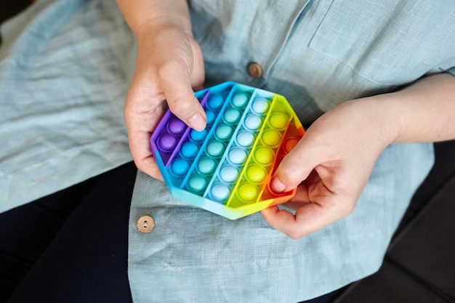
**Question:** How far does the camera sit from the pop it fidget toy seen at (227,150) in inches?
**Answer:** It's about 19.8 inches away.

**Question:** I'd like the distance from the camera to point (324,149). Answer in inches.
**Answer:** It's about 18.4 inches away.

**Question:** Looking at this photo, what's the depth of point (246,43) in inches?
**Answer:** 21.4 inches, roughly.

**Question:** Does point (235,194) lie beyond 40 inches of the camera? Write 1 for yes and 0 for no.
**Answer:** 0

